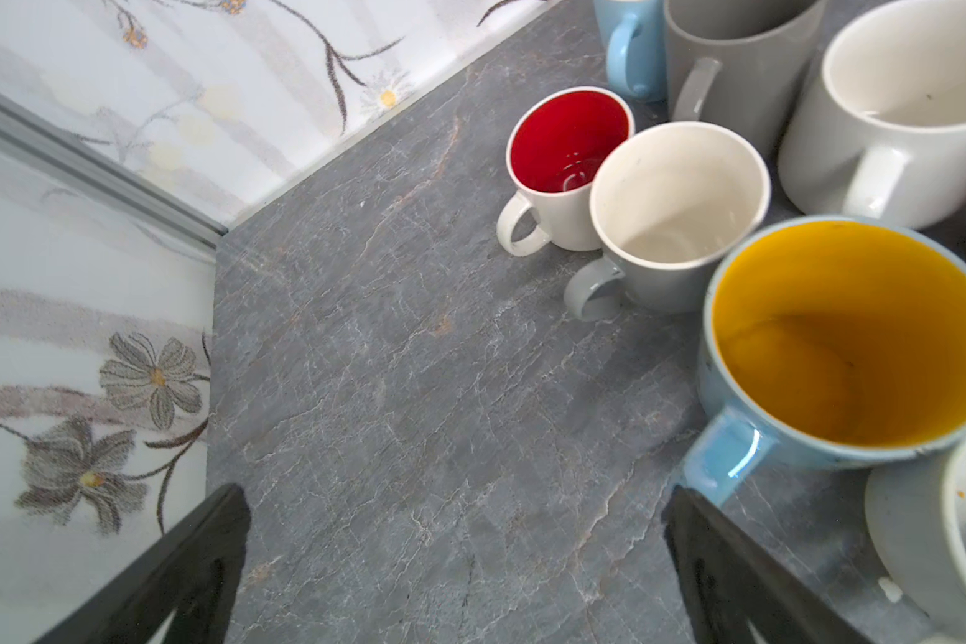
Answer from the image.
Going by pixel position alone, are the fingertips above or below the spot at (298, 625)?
In the picture, the fingertips are above the spot at (298, 625).

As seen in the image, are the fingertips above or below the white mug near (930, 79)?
In the image, the fingertips are below the white mug near (930, 79).

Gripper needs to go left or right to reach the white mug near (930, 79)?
Right, I think.

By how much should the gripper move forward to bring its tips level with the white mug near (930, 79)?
185 millimetres in the pointing direction.

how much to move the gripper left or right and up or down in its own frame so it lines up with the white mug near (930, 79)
Move the gripper 263 millimetres right and 71 millimetres up.

